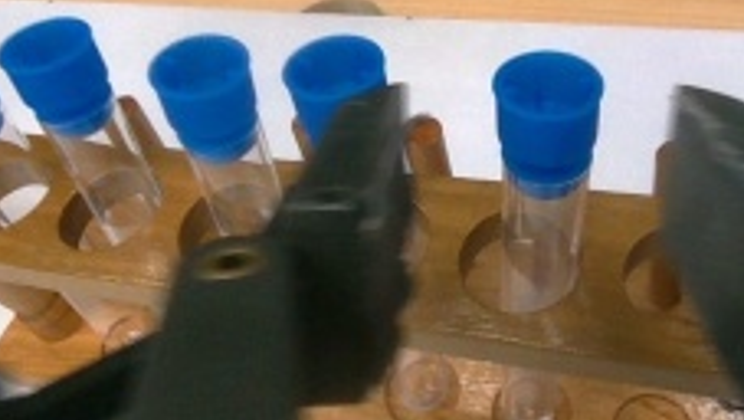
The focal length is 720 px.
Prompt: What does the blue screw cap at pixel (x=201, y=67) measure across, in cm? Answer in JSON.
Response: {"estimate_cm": 1.5}

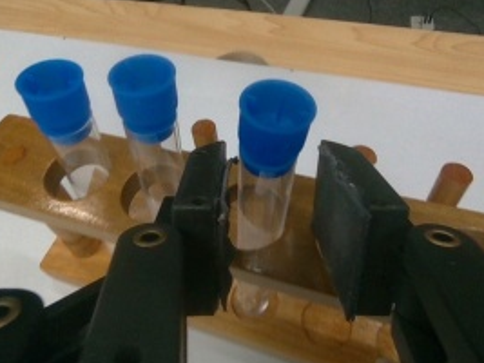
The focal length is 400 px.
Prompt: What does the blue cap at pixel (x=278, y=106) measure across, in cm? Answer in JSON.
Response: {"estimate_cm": 1.2}

